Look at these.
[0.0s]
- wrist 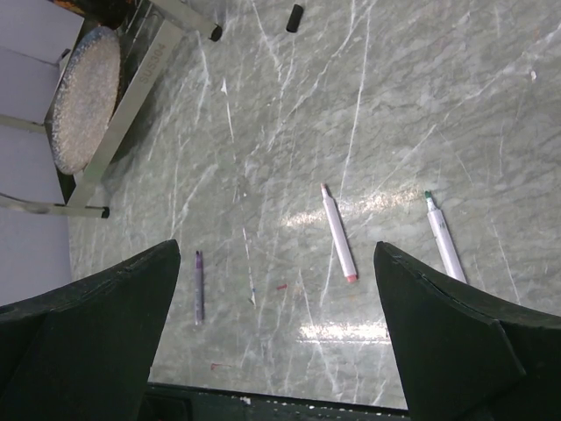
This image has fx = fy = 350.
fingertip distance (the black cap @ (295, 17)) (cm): 36.8
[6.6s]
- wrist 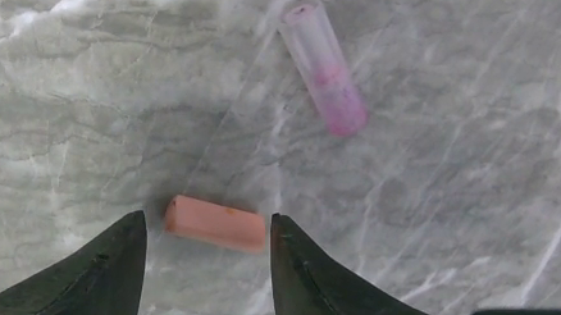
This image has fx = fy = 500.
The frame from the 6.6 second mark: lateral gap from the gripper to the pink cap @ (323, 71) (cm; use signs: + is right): 3.2
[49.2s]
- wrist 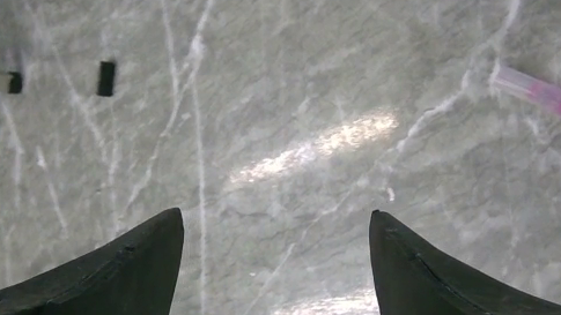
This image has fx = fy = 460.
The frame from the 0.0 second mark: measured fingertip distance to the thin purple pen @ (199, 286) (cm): 38.0
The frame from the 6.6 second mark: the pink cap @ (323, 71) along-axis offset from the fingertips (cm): 2.4
